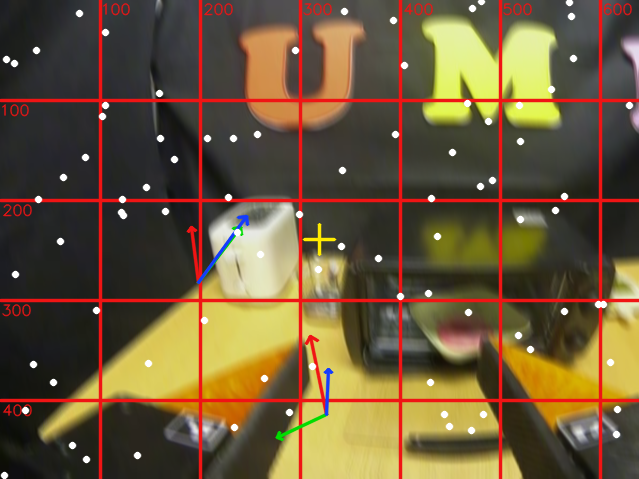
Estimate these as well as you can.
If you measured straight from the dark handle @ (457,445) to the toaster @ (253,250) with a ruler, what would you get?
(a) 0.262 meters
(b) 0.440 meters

b

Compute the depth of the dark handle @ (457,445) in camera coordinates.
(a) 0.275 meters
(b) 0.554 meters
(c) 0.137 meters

a

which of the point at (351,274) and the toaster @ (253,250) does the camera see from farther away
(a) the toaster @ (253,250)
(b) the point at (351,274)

a

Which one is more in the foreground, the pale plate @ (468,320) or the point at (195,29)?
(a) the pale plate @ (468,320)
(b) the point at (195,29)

a

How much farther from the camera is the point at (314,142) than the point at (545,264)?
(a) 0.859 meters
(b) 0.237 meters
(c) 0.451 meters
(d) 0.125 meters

c

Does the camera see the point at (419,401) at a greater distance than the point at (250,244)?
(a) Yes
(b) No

b

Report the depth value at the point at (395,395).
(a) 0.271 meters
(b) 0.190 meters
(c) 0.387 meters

c

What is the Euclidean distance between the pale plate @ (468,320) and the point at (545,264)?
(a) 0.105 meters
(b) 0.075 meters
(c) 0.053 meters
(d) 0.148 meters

d

